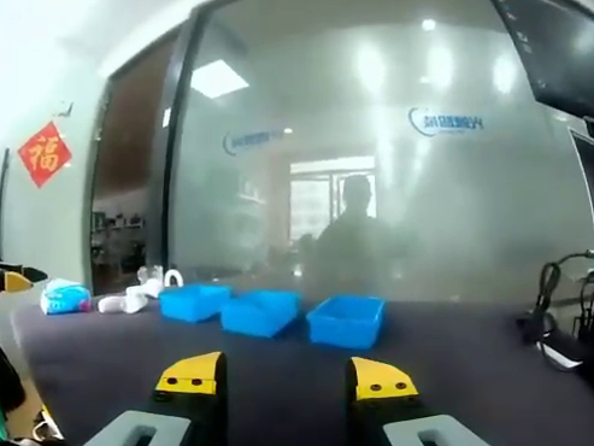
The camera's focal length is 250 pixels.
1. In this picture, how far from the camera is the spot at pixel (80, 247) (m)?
About 1.262 meters from the camera.
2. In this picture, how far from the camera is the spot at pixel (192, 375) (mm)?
Maybe 75 millimeters.
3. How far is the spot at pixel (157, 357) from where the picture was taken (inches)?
The camera is 12.1 inches from the spot at pixel (157, 357).
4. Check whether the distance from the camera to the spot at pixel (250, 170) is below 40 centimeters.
no
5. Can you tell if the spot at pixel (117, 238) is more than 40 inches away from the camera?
yes
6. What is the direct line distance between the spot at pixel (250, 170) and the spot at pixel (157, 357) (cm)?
They're about 66.1 centimeters apart.
